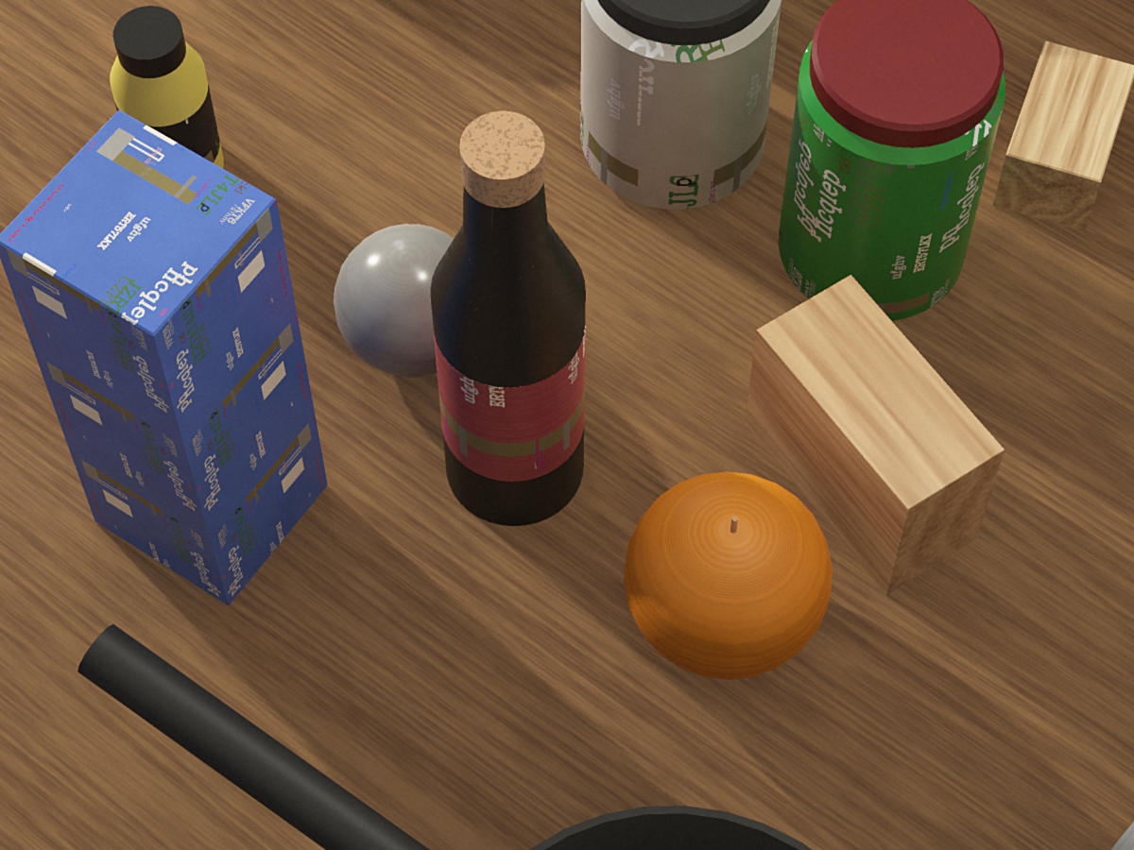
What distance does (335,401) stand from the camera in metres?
1.068

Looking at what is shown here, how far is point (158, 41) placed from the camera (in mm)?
1047

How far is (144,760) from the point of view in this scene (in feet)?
3.224

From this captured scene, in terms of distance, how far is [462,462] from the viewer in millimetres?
1005

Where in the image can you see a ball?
(391,298)

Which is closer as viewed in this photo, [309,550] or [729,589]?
[729,589]

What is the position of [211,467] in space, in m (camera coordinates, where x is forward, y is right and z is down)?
(0.931, -0.137, 0.017)

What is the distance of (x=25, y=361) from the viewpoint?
42.47 inches

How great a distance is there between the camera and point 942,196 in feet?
3.299

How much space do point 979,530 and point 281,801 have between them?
0.335 metres

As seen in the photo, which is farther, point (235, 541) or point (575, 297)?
point (235, 541)

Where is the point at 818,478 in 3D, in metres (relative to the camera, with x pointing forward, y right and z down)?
(1.019, 0.106, 0.023)

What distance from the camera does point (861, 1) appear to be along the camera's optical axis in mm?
997

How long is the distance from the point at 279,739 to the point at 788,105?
0.394 metres

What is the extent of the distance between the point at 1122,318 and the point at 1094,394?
0.043 metres

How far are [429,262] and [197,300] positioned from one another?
19.3 centimetres

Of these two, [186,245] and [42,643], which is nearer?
[186,245]

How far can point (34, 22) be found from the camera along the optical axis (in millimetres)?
1176
